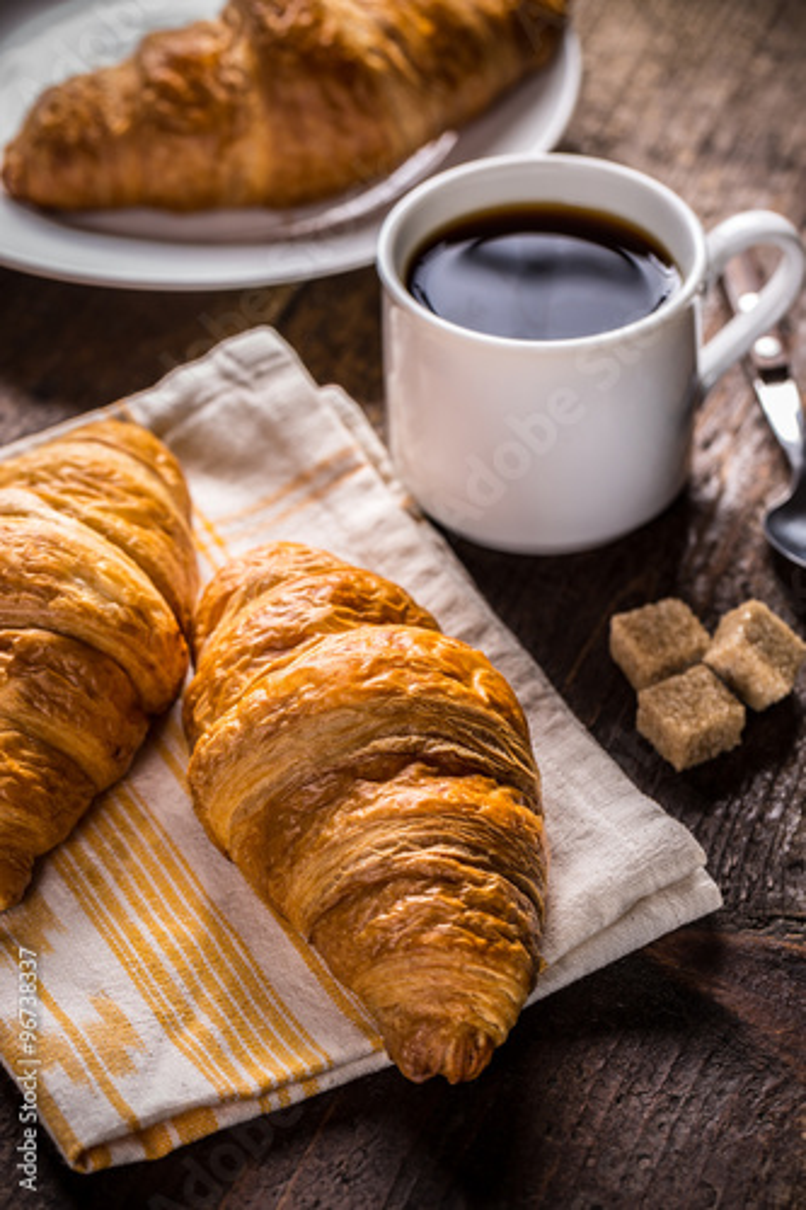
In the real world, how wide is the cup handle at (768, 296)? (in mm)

Around 24 millimetres.

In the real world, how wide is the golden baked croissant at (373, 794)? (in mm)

Around 69 millimetres.

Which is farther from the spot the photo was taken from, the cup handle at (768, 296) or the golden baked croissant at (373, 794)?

The cup handle.

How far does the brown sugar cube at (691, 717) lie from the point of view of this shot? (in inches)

Around 20 inches.

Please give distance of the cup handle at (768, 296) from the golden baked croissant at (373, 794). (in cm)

Around 19 centimetres.

